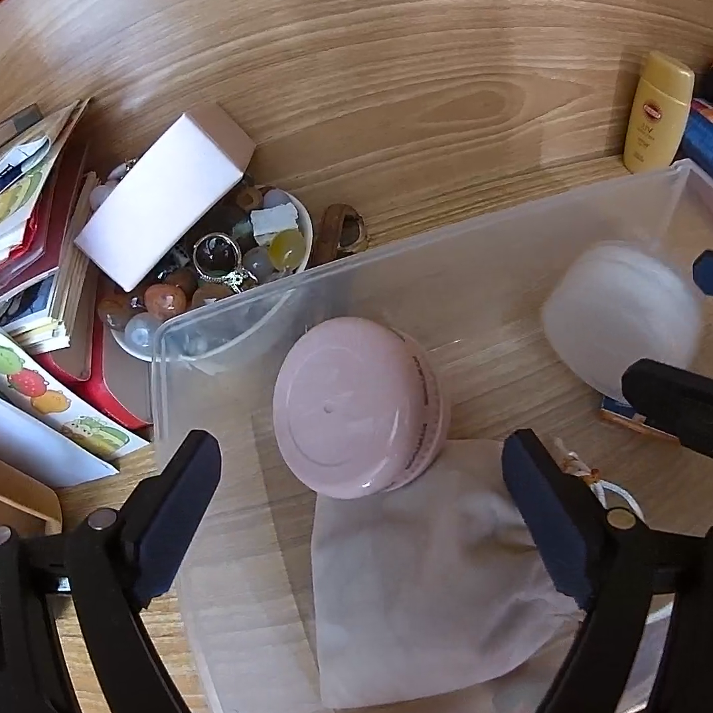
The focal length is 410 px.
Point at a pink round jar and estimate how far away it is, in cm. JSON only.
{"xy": [356, 409], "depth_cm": 12.6}
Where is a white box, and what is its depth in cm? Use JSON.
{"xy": [164, 196], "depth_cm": 13.4}
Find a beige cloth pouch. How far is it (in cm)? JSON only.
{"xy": [429, 575], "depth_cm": 10.3}
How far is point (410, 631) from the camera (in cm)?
9.6
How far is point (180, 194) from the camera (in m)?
0.135
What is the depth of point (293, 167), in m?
0.219
